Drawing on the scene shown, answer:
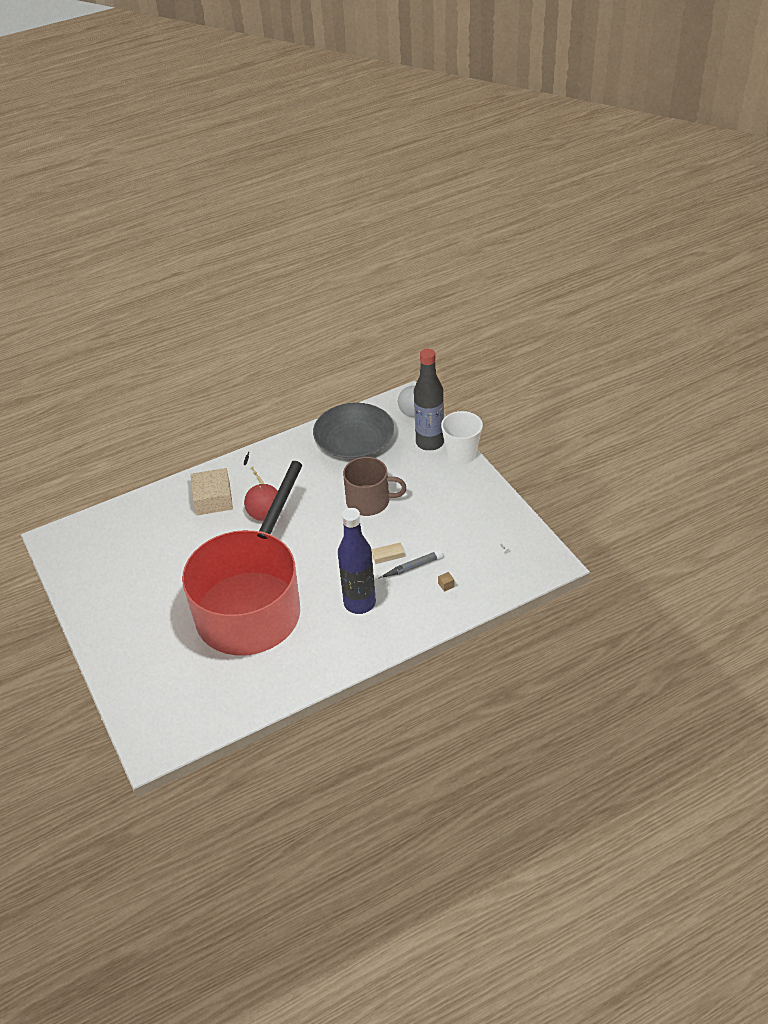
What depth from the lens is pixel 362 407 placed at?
2.41 meters

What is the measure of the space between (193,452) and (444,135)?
210.9 cm

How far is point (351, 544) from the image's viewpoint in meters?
1.94

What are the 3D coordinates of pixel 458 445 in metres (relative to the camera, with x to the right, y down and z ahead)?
(0.149, -0.133, 2.267)

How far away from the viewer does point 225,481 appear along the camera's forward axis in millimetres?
2253

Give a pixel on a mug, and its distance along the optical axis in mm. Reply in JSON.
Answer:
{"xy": [373, 478], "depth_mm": 2267}

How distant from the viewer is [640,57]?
471.2 cm

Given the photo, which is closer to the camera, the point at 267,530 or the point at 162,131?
the point at 267,530

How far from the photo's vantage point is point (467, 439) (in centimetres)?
225.2

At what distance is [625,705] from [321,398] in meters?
1.45

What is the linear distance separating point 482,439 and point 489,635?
2.482 feet

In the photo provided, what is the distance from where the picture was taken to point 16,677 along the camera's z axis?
9.599 ft

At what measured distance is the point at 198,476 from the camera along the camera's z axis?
226.7 cm

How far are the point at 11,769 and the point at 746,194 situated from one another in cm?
337.2

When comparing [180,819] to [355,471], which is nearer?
[355,471]

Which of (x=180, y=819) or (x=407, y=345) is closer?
(x=180, y=819)

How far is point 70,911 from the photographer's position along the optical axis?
2475mm

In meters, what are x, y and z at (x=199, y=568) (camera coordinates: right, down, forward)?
(-0.335, 0.103, 2.056)

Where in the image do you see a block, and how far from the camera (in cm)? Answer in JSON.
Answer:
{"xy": [388, 553], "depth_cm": 213.5}
